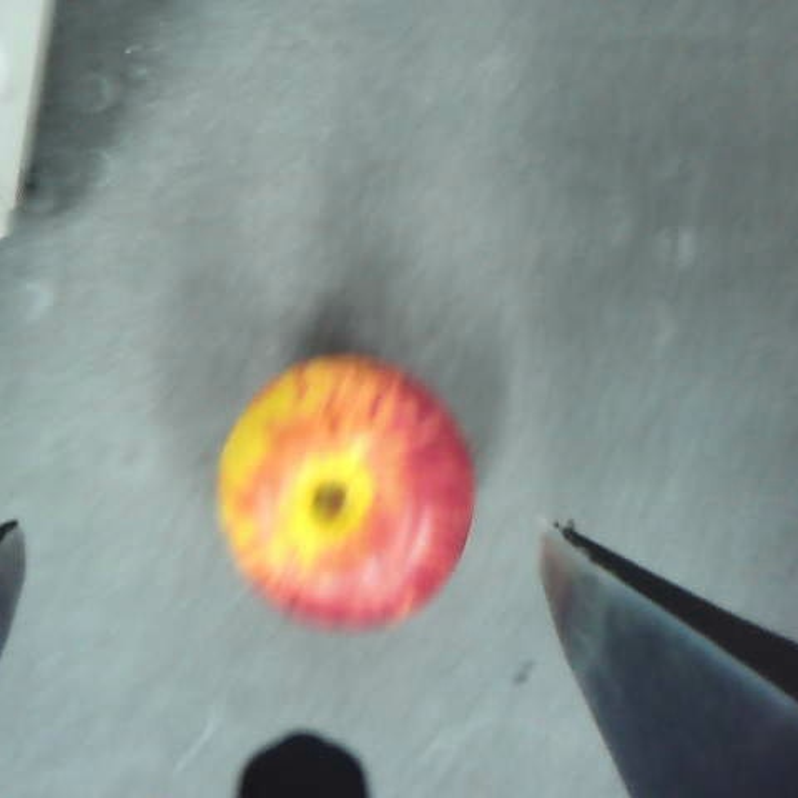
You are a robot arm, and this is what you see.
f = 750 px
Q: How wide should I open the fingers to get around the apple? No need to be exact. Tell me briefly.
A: 7 cm or so.
